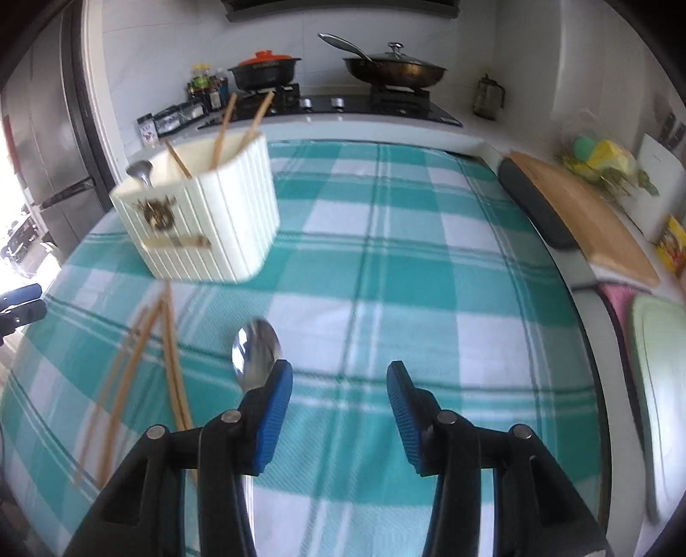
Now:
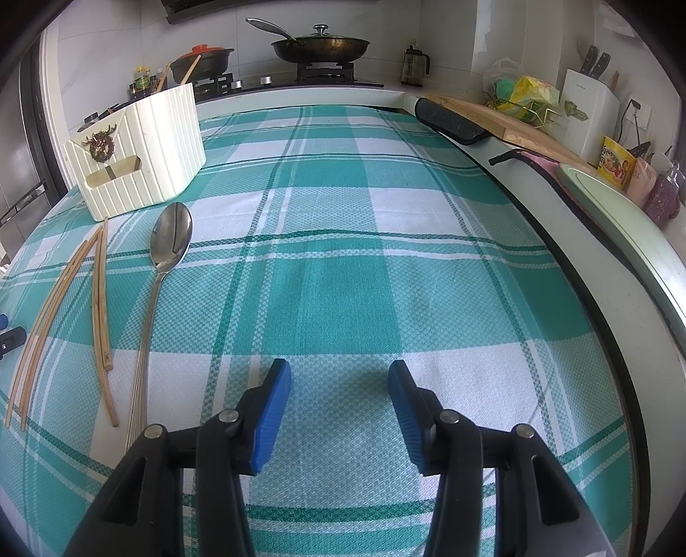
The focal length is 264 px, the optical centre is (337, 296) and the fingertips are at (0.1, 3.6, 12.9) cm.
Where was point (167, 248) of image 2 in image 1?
[256, 384]
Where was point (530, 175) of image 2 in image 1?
[603, 318]
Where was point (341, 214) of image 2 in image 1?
[429, 356]
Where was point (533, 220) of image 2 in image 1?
[591, 355]
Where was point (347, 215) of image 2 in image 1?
[435, 358]
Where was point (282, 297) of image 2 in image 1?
[373, 456]
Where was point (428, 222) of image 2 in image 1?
[503, 368]
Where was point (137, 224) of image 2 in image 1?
[209, 309]
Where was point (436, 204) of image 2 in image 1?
[514, 342]
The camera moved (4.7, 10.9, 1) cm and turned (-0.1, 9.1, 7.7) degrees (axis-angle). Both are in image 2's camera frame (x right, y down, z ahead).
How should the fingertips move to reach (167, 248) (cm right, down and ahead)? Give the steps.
In image 1: (256, 384)
Lens distortion: too large to triangulate
Depth by eye ~ 16.8 cm
Right of the camera ~ -12.9 cm
Down from the camera ~ -3.6 cm
From the fingertips = (right, down, depth) - fingertips = (-12.9, -3.6, 16.8) - (0.1, 3.6, 12.9) = (-13.0, -7.2, 3.9) cm
Between the fingers? no
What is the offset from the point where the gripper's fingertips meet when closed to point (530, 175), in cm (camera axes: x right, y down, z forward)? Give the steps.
In image 1: (603, 318)
Lens distortion: too large to triangulate
Depth by eye ~ 19.1 cm
Right of the camera ~ 19.3 cm
Down from the camera ~ -12.1 cm
From the fingertips = (right, down, depth) - fingertips = (19.3, -12.1, 19.1) - (0.1, 3.6, 12.9) = (19.2, -15.7, 6.2) cm
Between the fingers? no
